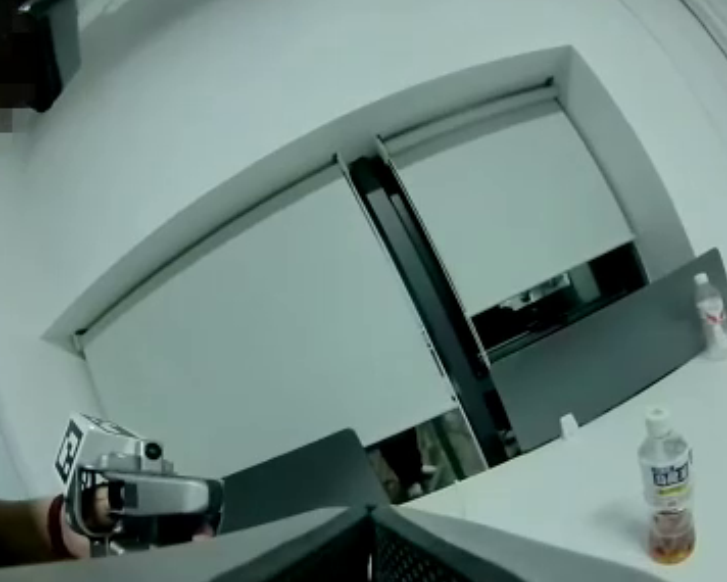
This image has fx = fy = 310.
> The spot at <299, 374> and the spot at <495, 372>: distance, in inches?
My estimate is 22.3 in.
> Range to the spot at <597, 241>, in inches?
Depth: 35.8 in.
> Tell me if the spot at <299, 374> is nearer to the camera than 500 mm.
No
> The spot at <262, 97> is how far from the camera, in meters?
Estimated at 0.888 m.
